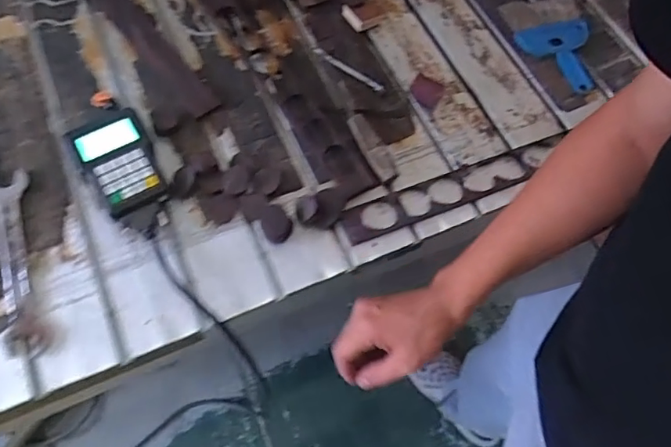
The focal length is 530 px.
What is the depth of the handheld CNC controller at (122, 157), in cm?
71.8
